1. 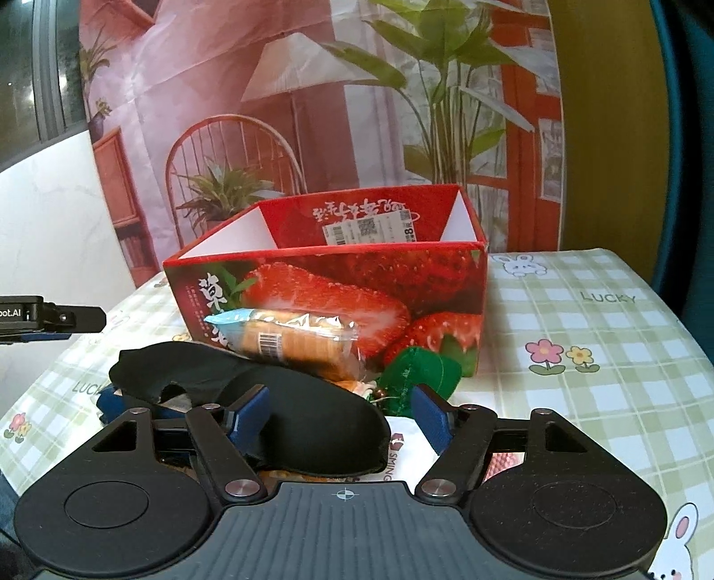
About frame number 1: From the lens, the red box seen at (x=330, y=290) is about twenty-seven centimetres away.
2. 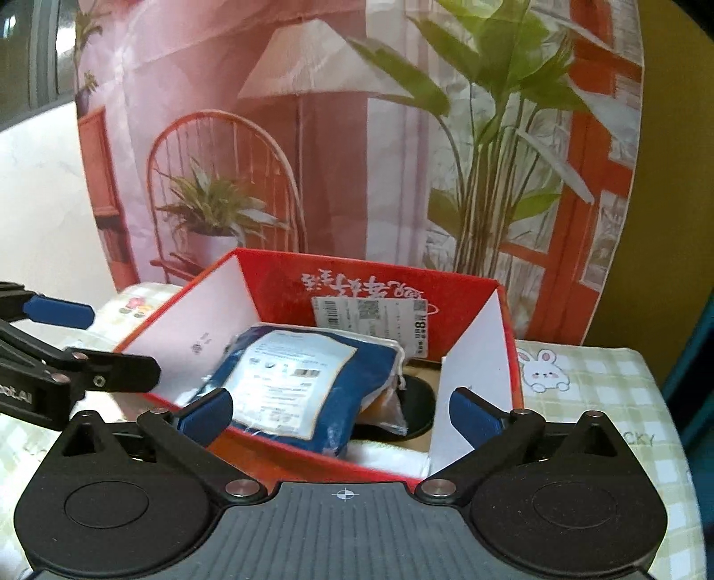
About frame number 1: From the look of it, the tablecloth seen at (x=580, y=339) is twenty-nine centimetres from the camera.
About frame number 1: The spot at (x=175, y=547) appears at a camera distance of four centimetres.
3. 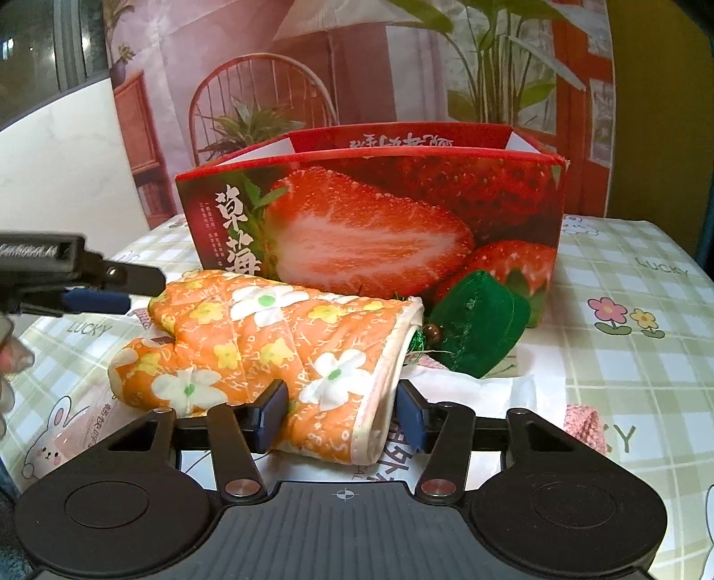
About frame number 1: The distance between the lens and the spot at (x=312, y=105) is fifty-four centimetres.
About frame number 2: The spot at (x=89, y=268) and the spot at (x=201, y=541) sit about one hundred twenty-two centimetres from each other.
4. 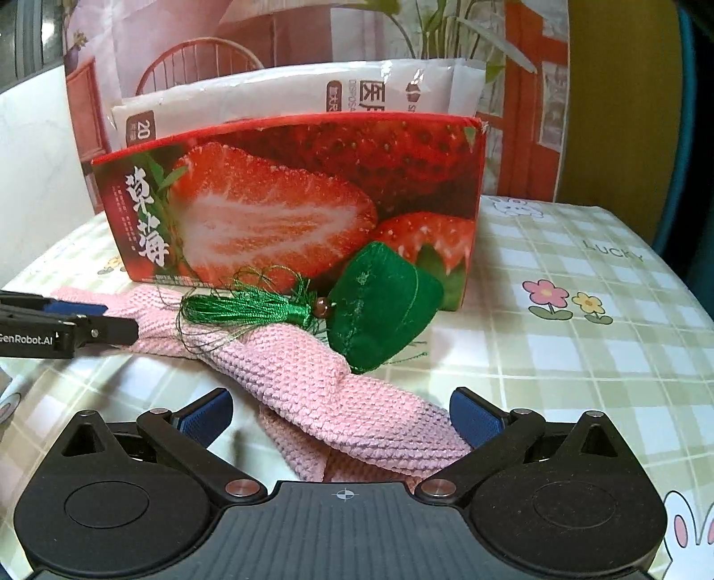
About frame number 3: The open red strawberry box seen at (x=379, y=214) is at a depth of twenty-two centimetres.
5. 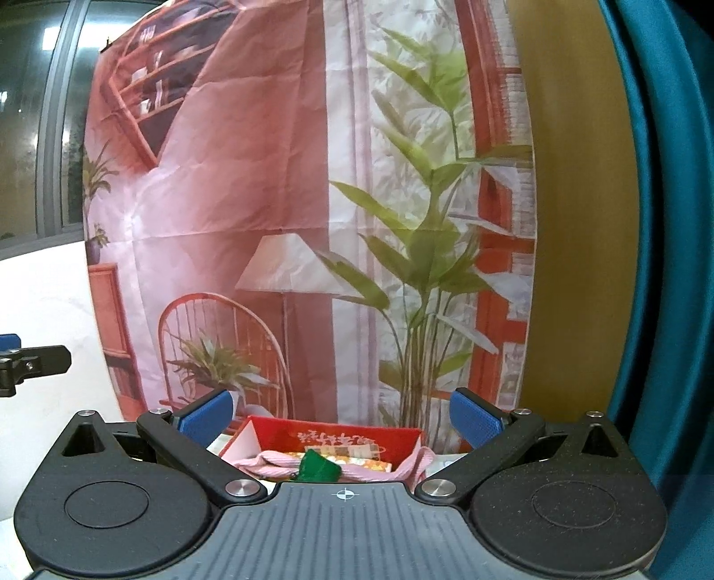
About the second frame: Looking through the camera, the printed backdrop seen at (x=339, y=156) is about forty-six centimetres away.
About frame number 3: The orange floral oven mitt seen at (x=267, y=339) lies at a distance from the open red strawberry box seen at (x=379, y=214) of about eleven centimetres.
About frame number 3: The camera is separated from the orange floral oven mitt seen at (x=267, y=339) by sixteen centimetres.
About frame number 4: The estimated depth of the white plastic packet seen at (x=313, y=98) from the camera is eighteen centimetres.
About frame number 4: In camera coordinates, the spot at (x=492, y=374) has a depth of eighteen centimetres.
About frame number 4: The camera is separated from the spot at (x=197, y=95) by eighteen centimetres.
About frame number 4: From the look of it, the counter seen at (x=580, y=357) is eighteen centimetres from the camera.
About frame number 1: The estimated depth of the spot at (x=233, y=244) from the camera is forty-two centimetres.
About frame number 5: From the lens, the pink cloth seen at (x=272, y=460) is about forty-six centimetres away.
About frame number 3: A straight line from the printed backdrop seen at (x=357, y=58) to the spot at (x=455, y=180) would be forty-six centimetres long.
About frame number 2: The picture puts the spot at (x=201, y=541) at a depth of four centimetres.
